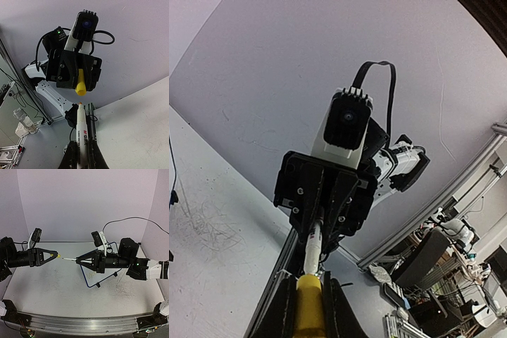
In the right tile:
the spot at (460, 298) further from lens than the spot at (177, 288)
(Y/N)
Y
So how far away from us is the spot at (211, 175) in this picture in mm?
650
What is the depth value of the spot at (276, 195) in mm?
251
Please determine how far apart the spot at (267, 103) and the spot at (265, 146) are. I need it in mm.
148
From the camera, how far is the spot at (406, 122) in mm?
726
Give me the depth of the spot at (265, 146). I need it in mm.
781
